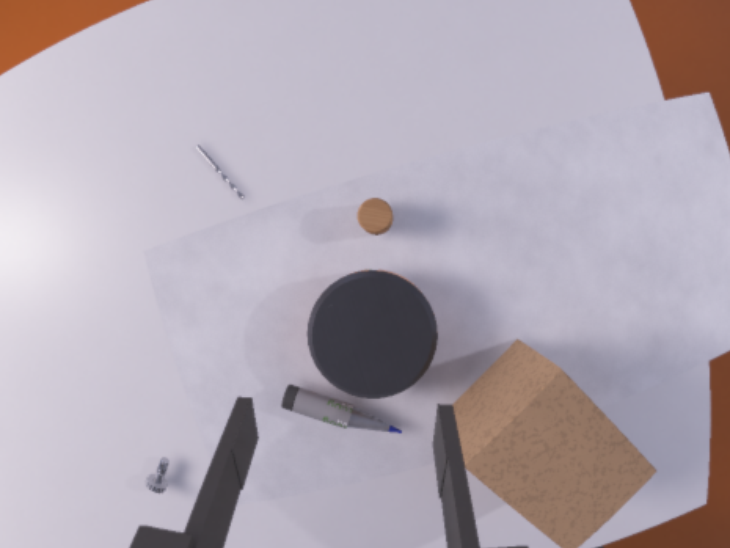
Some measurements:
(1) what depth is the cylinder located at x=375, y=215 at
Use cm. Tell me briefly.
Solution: About 29.7 cm.
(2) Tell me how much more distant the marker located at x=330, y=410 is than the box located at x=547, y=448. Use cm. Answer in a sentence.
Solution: The marker located at x=330, y=410 is 8.4 cm farther back.
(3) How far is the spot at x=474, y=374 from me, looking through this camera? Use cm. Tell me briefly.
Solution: Roughly 32.5 cm.
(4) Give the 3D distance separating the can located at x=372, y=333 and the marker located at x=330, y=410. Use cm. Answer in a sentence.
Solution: The distance is about 6.8 cm.
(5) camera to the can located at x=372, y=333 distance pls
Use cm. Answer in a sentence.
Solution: It's roughly 29.4 cm from the lens.
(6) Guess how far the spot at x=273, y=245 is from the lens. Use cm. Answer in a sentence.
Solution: It's roughly 33.1 cm from the lens.
